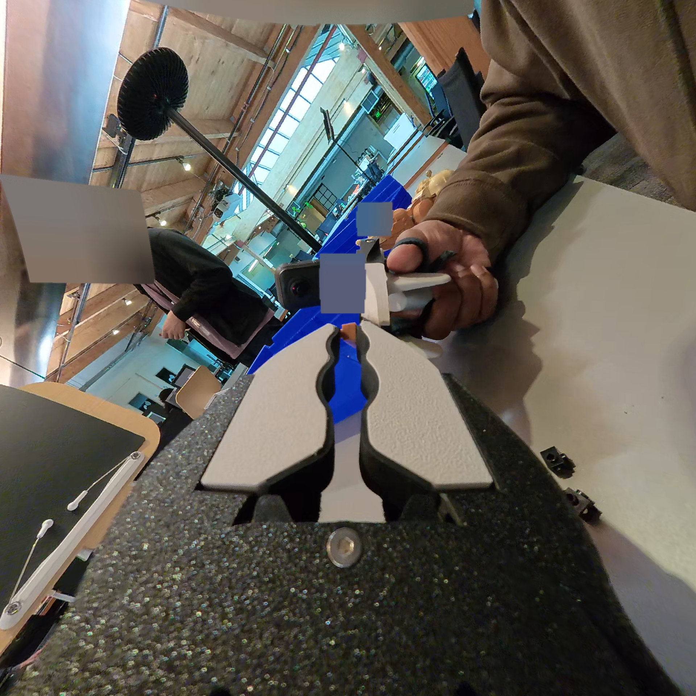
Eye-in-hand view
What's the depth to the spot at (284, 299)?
284 mm
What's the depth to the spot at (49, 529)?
386 mm
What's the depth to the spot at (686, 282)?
158 mm
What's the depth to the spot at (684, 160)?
173 mm
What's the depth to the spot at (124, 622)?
42 mm
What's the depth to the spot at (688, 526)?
107 mm
